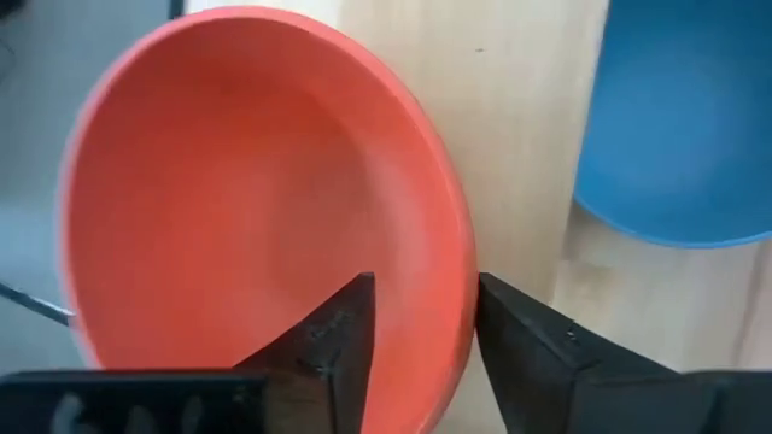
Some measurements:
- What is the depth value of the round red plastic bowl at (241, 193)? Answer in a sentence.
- The round red plastic bowl sits 17.4 centimetres from the camera.
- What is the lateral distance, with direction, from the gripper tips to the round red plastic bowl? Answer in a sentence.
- Centering the tool tip on the round red plastic bowl calls for a sideways translation of 7.6 centimetres to the left.
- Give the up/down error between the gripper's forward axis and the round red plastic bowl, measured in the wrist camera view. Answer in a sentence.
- The up/down move of the end effector in its own frame that lines it up with the round red plastic bowl is 0.7 centimetres up.
